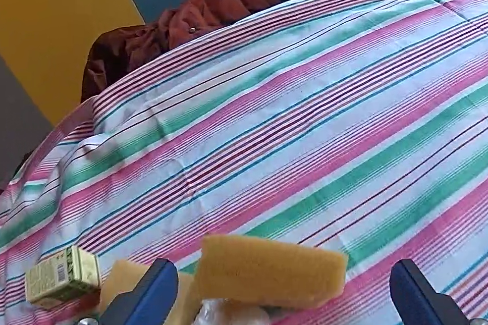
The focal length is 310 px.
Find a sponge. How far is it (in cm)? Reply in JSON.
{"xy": [246, 269], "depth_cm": 13.4}
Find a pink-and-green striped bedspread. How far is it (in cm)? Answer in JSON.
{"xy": [439, 112], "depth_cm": 21.5}
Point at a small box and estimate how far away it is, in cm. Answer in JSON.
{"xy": [63, 276], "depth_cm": 18.2}
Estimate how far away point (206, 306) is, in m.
0.152
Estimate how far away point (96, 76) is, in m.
0.413
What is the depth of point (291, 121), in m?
0.242
